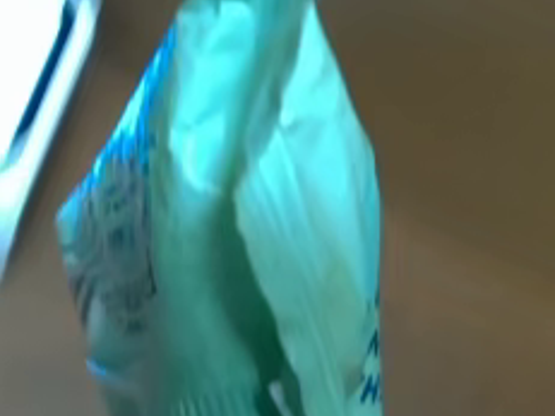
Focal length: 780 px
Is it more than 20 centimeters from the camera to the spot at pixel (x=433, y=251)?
Yes.
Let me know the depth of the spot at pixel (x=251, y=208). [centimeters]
Approximately 7.4 centimeters.
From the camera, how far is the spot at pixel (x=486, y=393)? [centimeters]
Approximately 39.6 centimeters.
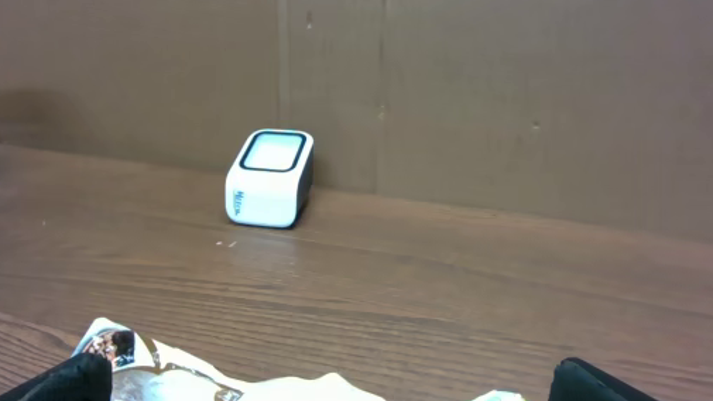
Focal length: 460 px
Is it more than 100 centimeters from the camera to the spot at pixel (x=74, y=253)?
No.
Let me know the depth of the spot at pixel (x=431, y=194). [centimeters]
Approximately 63.6 centimeters.
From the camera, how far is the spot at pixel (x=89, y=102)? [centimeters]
Approximately 76.7 centimeters.
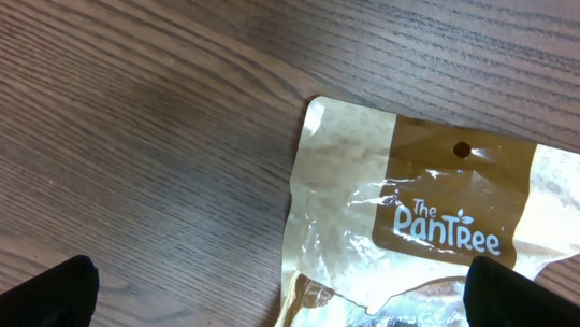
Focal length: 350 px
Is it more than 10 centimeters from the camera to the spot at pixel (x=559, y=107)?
Yes.
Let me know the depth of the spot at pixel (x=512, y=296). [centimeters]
Approximately 7.7 centimeters.
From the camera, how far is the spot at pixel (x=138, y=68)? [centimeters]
Approximately 18.1 centimeters.
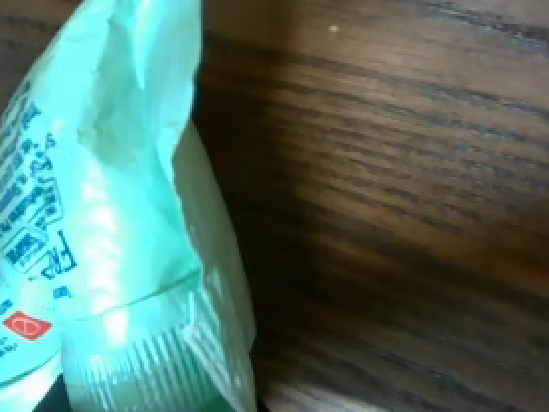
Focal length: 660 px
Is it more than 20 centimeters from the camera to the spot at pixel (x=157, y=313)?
No.
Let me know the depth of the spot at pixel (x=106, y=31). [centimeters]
Approximately 7.0 centimeters.
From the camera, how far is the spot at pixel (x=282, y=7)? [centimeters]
Approximately 7.9 centimeters.
